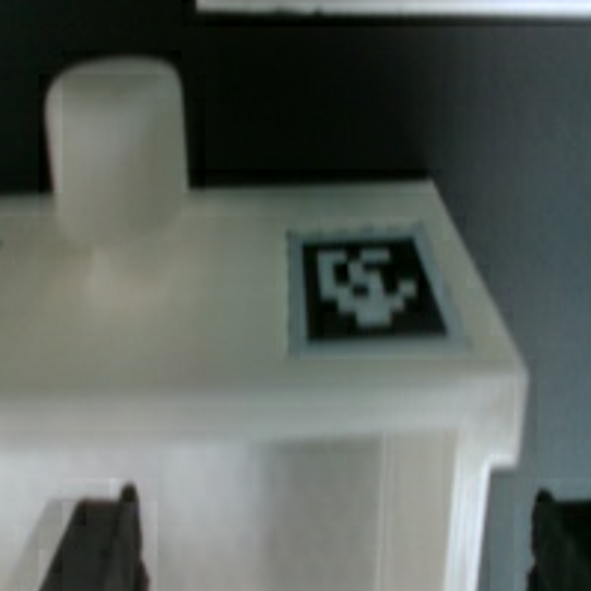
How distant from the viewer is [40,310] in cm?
6.4

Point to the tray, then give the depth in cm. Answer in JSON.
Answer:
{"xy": [236, 343], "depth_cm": 5.7}

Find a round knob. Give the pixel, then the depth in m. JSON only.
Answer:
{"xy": [114, 149], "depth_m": 0.057}

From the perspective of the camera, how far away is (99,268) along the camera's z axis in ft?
0.217

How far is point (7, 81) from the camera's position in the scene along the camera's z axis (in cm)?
8.5

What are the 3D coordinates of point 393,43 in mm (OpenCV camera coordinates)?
(18, -26, 85)

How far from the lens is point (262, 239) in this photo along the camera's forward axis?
0.074 m

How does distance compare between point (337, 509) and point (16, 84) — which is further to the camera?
point (337, 509)

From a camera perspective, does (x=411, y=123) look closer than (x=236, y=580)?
Yes

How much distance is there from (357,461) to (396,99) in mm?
48

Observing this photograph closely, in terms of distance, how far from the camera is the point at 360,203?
0.267 ft

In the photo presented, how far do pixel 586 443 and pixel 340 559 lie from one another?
0.060 metres

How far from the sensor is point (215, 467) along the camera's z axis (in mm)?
109

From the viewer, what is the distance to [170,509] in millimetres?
111

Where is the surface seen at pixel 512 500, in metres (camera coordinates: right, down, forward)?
(0.053, 0.028, 0.114)

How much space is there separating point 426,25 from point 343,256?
33 mm

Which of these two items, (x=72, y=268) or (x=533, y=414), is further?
(x=533, y=414)

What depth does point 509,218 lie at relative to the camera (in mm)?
94

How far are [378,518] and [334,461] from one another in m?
0.015
